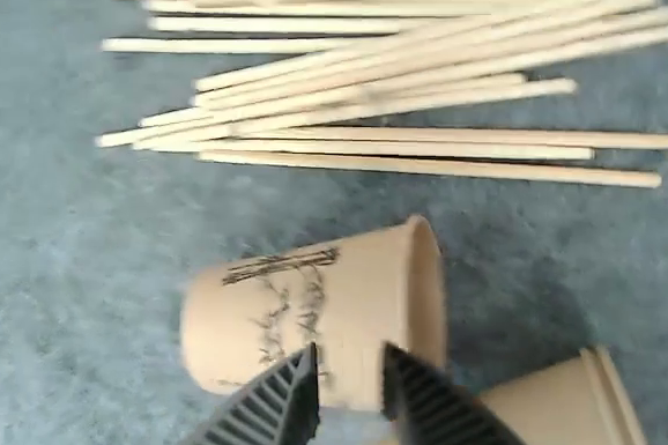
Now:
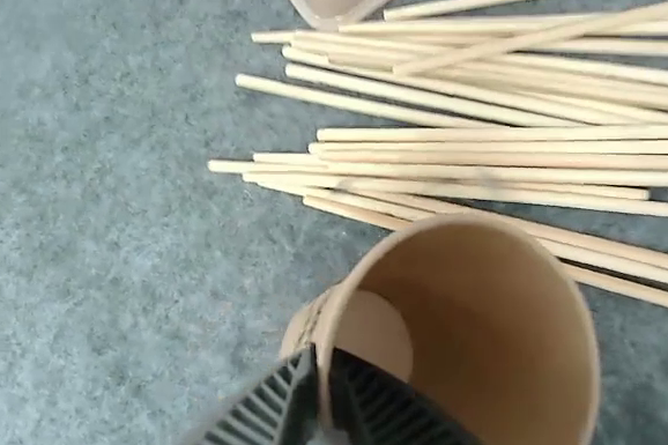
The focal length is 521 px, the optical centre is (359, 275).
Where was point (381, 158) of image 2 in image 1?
[265, 97]
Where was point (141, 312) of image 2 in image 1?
[73, 303]
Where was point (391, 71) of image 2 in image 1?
[257, 4]
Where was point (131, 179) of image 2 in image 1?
[25, 172]
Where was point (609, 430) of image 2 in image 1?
[522, 307]
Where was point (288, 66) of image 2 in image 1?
[155, 19]
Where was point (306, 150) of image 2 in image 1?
[190, 105]
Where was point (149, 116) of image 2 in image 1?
[27, 102]
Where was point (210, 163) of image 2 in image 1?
[100, 139]
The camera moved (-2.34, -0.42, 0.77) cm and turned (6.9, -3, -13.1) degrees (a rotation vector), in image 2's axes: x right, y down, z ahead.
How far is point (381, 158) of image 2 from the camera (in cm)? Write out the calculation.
Match in image 1: (265, 97)
Lens distortion: small
Without the rotation = (265, 97) rotated by (-6.9, 3, 13.1) degrees = (329, 152)
Shift in x = 329 − 381 = -52 px
Pixels from centre = 329 − 359 = -30 px
Depth = (focal length × move right − pixels from centre × move ahead) ÷ shift = (521 × (-2.34) − (-30) × 0.77) ÷ (-52) = (-1219.14 − (-23.1)) ÷ (-52) = -1196.04 ÷ (-52) = 23.0 cm
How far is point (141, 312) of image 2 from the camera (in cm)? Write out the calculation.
Match in image 1: (73, 303)
Lens distortion: small
Without the rotation = (73, 303) rotated by (-6.9, 3, 13.1) degrees = (100, 303)
Shift in x = 100 − 141 = -41 px
Pixels from centre = 100 − 359 = -259 px
Depth = (focal length × move right − pixels from centre × move ahead) ÷ shift = (521 × (-2.34) − (-259) × 0.77) ÷ (-41) = (-1219.14 − (-199.43)) ÷ (-41) = -1019.71 ÷ (-41) = 24.9 cm
